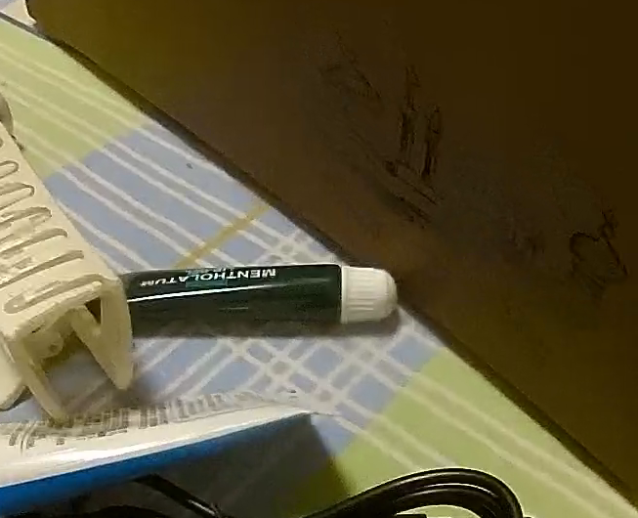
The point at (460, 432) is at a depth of 17.5 cm.
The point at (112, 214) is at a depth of 23.2 cm.
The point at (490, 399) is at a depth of 18.3 cm.
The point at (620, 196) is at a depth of 12.8 cm.
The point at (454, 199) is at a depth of 16.5 cm.
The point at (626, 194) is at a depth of 12.6 cm.
